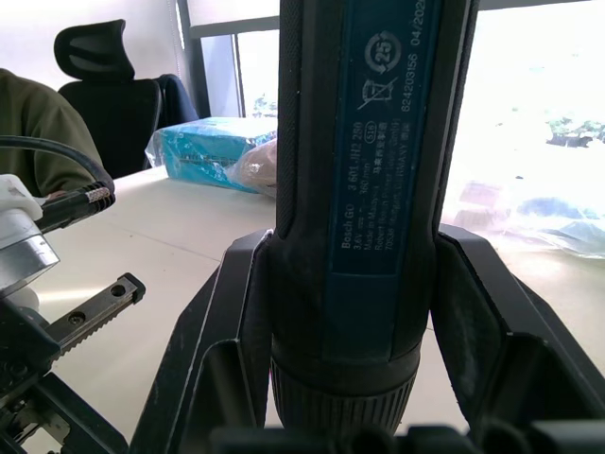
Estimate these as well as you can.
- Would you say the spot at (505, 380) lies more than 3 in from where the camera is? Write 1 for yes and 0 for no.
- 0
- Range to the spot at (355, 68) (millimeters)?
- 61 mm, roughly.
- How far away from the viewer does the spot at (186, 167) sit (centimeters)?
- Close to 67.7 cm.
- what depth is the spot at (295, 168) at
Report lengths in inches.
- That's 2.7 in.
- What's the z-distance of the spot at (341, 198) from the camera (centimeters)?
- The depth is 6.7 cm.
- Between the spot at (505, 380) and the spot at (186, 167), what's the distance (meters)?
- Approximately 0.677 m.
